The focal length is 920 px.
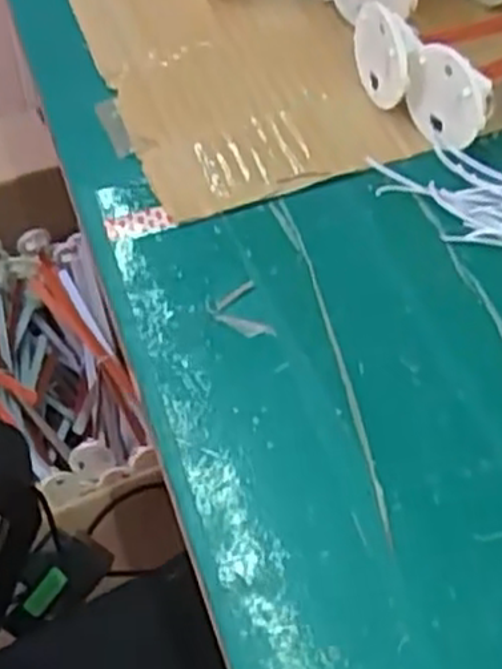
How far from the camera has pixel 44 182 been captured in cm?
99.8

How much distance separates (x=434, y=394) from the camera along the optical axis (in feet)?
0.965

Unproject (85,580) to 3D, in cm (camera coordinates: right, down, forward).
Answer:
(-10.3, 15.4, 56.2)

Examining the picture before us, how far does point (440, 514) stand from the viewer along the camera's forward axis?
0.267 m

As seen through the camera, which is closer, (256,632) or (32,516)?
(256,632)

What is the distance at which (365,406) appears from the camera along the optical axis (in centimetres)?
29.7

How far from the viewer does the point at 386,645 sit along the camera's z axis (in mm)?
244

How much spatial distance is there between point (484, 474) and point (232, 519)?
7.8cm

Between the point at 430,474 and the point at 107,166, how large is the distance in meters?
0.180

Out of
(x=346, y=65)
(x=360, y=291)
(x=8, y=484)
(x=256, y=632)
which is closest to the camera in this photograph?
(x=256, y=632)

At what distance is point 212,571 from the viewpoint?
0.855 ft

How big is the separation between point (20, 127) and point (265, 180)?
78.0 centimetres

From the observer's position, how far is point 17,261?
1006mm

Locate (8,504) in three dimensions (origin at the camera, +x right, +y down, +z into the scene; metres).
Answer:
(-0.125, 0.089, 0.470)

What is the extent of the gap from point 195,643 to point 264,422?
23.3 cm

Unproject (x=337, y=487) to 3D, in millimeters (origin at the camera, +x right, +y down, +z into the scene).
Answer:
(26, 47, 274)

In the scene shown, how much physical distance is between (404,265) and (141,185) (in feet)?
0.345

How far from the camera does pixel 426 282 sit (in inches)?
12.73

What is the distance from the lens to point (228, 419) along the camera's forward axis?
0.292 metres

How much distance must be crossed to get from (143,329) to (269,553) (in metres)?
0.095

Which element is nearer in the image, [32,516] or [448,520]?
[448,520]

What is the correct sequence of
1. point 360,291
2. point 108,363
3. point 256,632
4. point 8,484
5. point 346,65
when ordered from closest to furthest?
1. point 256,632
2. point 360,291
3. point 346,65
4. point 8,484
5. point 108,363

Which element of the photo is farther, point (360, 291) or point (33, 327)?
point (33, 327)
